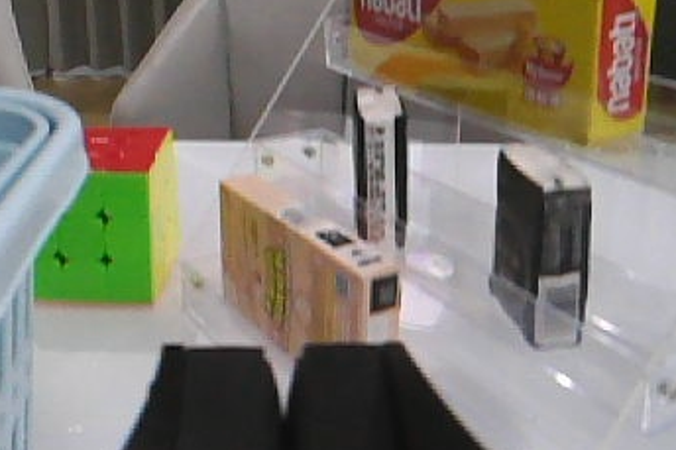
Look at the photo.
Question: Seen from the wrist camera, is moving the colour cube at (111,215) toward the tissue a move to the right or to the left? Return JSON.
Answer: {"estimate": "right"}

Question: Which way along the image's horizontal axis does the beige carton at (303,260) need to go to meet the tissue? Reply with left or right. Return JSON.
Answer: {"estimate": "right"}

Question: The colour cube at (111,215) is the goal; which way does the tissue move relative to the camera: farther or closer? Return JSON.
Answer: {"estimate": "farther"}

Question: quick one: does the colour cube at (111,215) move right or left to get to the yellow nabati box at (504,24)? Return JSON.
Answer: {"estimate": "right"}

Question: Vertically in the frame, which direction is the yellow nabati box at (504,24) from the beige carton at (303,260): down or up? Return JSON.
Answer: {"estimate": "up"}

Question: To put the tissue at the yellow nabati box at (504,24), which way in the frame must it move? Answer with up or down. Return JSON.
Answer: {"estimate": "up"}

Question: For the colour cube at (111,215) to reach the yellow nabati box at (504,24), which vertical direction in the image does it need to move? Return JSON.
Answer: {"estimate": "up"}

